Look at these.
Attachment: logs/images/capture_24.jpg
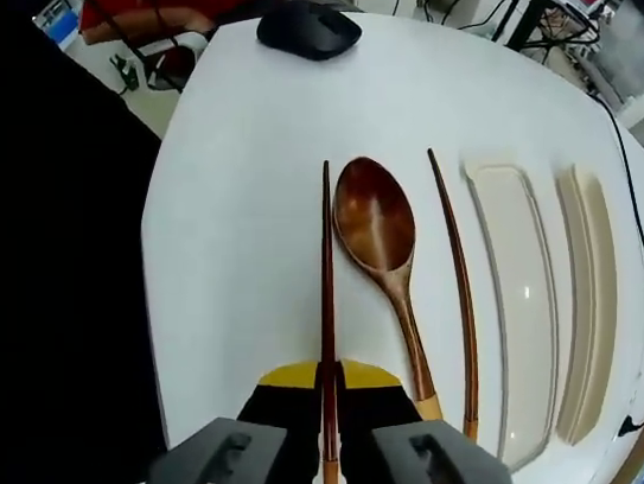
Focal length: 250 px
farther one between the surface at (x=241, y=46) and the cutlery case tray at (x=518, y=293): the surface at (x=241, y=46)
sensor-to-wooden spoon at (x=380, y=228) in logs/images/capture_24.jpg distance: 12.2 cm
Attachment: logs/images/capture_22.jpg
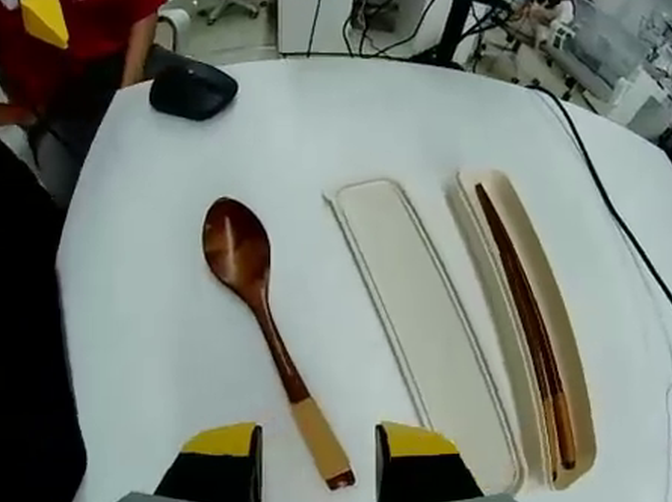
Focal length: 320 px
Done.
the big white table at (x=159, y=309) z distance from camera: 17.2 cm
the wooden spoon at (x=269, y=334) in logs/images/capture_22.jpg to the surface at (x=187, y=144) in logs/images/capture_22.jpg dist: 17.7 cm
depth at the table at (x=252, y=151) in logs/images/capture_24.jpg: 14.8 cm
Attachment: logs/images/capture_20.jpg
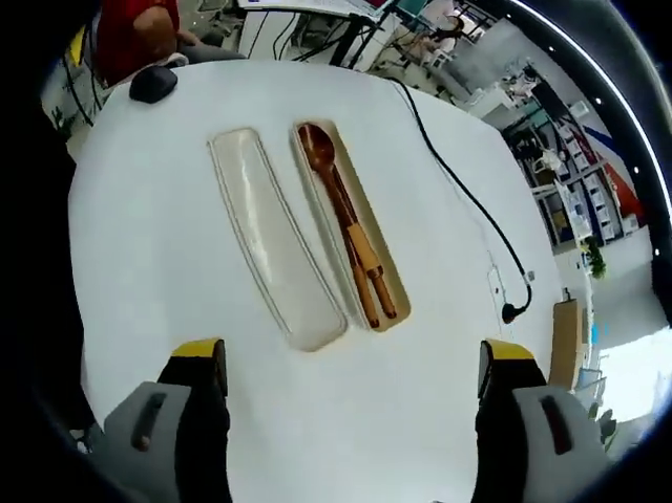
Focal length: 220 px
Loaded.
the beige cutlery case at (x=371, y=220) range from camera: 22.1 cm
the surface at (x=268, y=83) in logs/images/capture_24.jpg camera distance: 16.2 cm
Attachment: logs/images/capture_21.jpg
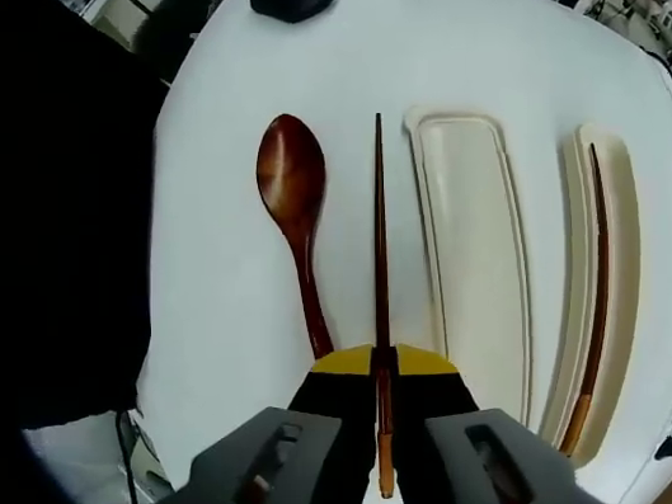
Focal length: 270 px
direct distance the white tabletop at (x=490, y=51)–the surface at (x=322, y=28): 13.1 cm
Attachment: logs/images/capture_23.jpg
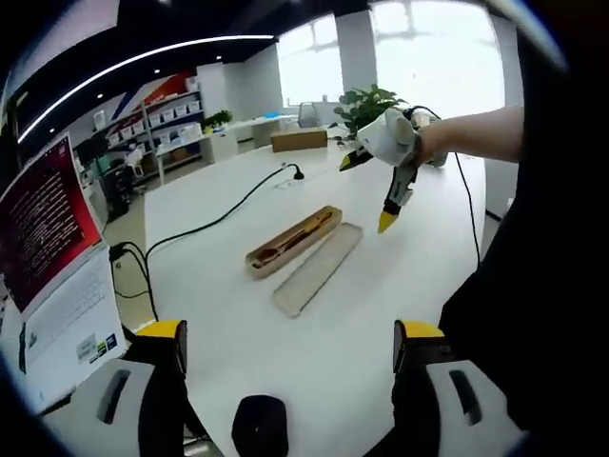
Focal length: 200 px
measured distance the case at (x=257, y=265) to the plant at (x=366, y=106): 93.6 cm
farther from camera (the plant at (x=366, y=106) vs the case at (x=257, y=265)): the plant
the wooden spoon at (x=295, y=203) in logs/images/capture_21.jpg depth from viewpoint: 13.8 cm
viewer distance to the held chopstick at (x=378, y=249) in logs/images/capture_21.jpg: 13.7 cm
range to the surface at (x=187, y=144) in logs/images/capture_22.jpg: 23.9 cm
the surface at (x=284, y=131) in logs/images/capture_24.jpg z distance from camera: 15.0 cm
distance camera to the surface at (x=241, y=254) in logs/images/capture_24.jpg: 13.4 cm
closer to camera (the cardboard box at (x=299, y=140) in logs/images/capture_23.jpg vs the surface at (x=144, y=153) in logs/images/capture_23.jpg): the cardboard box at (x=299, y=140) in logs/images/capture_23.jpg
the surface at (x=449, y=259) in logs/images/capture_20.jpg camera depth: 27.9 cm
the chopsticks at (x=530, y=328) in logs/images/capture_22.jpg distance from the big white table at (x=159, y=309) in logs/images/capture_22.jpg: 24.3 cm
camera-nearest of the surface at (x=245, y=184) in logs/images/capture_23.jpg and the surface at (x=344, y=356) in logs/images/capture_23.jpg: the surface at (x=344, y=356) in logs/images/capture_23.jpg
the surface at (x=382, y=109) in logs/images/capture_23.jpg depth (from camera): 81.2 cm
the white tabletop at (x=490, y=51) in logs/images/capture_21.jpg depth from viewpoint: 13.0 cm
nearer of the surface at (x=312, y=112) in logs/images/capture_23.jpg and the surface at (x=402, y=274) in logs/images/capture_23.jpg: the surface at (x=402, y=274) in logs/images/capture_23.jpg
